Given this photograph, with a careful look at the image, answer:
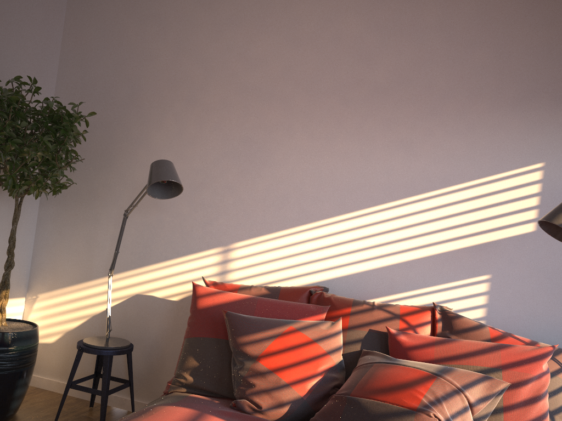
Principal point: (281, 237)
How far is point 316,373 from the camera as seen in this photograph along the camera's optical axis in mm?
2142

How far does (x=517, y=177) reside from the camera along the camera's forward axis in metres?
2.67

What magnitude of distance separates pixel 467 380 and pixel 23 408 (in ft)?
8.76

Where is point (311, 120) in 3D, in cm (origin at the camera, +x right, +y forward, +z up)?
(19, 301, 72)

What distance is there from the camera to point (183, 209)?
3.23m

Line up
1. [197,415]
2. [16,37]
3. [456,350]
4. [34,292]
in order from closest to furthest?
[197,415], [456,350], [16,37], [34,292]

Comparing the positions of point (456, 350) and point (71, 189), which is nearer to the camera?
point (456, 350)

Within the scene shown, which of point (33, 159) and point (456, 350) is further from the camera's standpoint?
point (33, 159)

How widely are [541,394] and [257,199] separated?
1860 millimetres

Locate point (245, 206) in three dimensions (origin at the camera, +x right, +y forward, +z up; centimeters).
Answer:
(-23, 310, 20)

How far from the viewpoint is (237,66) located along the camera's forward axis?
317 cm

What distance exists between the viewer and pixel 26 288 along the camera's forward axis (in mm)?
3532

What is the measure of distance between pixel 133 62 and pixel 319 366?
8.15 ft

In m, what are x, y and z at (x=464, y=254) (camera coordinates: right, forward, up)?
(1.03, 2.73, -0.10)

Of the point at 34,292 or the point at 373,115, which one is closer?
the point at 373,115

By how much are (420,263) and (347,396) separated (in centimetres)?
114

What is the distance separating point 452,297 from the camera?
108 inches

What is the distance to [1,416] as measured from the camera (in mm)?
2802

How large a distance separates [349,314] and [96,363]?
172 centimetres

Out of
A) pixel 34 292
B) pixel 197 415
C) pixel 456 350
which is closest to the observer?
pixel 197 415

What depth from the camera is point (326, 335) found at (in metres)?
2.33

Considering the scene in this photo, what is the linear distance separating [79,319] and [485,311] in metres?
2.65

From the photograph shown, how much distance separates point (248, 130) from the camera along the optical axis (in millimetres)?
3124
